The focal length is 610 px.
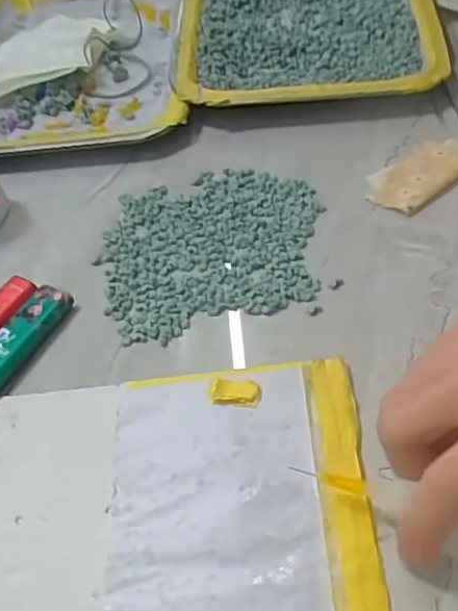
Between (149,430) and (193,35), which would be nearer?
(149,430)

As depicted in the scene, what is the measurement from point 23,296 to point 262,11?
0.346 m

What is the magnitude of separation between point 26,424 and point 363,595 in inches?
6.81

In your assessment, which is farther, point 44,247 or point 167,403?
point 44,247

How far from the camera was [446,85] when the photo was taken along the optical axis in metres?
0.417

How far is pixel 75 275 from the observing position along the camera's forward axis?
35.0 centimetres

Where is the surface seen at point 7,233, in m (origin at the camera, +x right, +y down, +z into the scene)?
(-0.139, -0.044, 0.390)

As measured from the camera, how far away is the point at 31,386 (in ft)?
0.999

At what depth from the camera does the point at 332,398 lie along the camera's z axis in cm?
27.6

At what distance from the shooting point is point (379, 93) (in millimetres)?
413

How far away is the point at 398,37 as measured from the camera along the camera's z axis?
463 millimetres

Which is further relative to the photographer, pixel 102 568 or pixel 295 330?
pixel 295 330

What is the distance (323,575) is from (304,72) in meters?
0.362

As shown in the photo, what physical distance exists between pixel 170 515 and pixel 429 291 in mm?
175

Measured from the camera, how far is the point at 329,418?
0.268 m

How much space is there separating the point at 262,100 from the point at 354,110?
0.062 meters

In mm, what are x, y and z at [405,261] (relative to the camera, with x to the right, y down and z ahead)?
(96, -23, 332)

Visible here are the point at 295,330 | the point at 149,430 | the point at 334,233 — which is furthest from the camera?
the point at 334,233

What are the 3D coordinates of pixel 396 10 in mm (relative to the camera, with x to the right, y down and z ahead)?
(130, -227, 493)

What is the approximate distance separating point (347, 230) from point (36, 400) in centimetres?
19.5

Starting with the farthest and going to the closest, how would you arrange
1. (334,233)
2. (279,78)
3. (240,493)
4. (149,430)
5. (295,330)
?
(279,78) > (334,233) > (295,330) > (149,430) > (240,493)

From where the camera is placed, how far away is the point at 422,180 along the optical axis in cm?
37.0

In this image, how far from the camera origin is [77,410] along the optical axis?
0.292 meters
